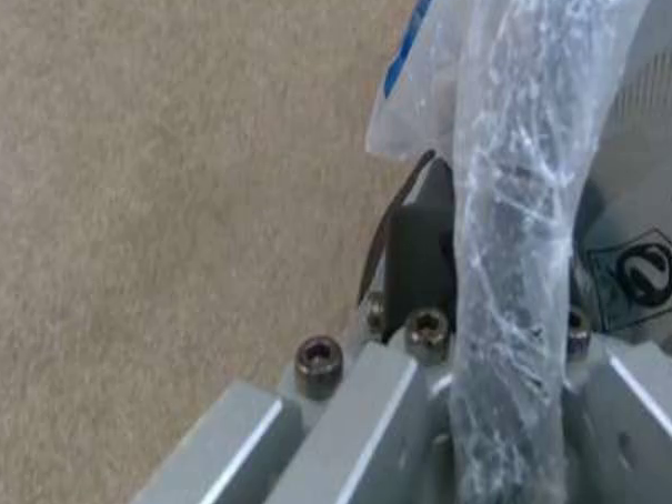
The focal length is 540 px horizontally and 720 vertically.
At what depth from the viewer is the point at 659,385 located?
0.088m

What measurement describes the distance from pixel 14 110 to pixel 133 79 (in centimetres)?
9.3

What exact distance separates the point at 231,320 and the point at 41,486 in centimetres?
14.7

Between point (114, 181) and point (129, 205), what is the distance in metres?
0.020

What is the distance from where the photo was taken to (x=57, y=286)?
432 millimetres

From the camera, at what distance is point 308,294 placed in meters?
0.418

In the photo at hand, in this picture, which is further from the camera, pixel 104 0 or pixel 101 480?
pixel 104 0

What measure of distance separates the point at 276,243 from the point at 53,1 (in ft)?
0.831

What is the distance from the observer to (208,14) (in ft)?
1.542

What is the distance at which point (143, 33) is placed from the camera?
0.470 m

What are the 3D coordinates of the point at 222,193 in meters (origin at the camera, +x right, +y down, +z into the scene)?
(-0.087, -0.036, 0.438)

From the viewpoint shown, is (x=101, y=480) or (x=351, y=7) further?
(x=351, y=7)

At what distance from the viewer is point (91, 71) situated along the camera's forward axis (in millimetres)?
466

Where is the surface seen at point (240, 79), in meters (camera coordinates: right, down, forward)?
(-0.078, -0.109, 0.457)

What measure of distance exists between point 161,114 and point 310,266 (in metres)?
0.156

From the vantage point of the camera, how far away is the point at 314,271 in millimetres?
421

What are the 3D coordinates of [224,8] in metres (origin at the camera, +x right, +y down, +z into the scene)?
(-0.094, -0.159, 0.471)

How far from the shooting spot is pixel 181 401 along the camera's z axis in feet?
1.342

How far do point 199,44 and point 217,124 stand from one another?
5.9cm

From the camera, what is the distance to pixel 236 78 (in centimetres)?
45.7
